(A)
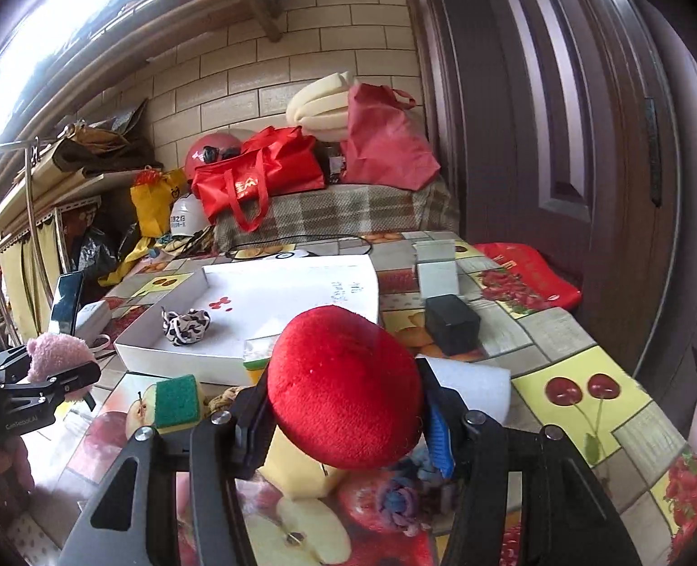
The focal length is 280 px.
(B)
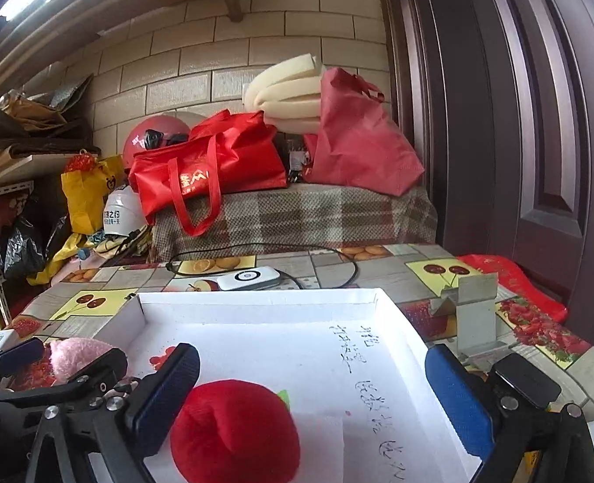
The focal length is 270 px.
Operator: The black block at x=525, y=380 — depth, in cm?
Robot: 13.0
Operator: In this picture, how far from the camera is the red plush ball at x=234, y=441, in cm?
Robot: 9.2
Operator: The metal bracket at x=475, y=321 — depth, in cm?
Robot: 22.9
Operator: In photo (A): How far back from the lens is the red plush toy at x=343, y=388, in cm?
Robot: 8.0
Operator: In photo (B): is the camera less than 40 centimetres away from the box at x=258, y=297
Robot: yes
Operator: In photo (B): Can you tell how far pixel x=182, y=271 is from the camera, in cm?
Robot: 48.1
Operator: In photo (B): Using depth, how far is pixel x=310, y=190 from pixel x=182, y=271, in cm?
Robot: 34.1
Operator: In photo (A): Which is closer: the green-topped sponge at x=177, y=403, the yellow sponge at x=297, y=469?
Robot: yellow sponge
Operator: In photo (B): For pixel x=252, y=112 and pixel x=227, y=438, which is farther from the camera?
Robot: pixel x=252, y=112
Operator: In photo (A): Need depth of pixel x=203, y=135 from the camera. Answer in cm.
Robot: 96.1
